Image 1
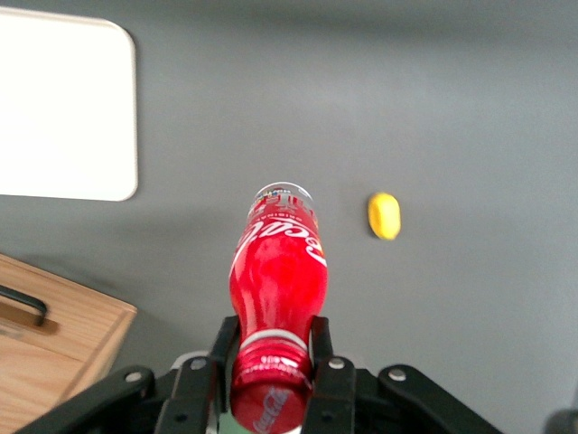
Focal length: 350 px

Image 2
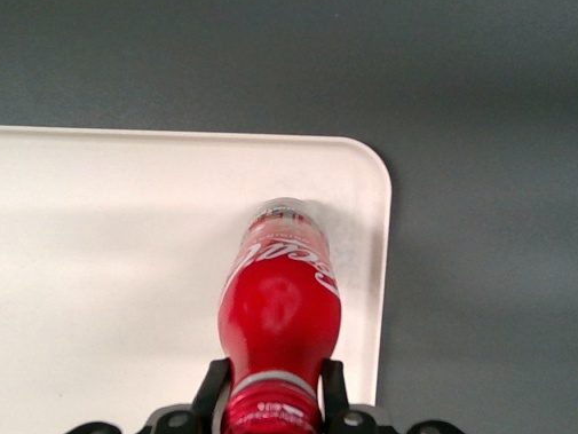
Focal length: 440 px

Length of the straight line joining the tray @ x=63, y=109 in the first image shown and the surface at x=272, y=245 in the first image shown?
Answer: 0.53 metres
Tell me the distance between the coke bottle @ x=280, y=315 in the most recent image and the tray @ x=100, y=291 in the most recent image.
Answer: About 0.22 metres apart.
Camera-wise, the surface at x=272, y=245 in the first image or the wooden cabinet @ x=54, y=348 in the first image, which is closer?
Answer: The surface at x=272, y=245 in the first image sits closer.
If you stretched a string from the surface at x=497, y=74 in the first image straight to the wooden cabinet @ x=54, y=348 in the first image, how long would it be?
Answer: Best guess: 0.83 metres.
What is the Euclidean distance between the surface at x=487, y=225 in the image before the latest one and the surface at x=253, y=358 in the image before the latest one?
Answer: Looks like 0.70 metres.
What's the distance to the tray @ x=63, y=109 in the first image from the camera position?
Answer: 0.53 metres or so.
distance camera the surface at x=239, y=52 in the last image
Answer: Somewhere near 0.30 metres.
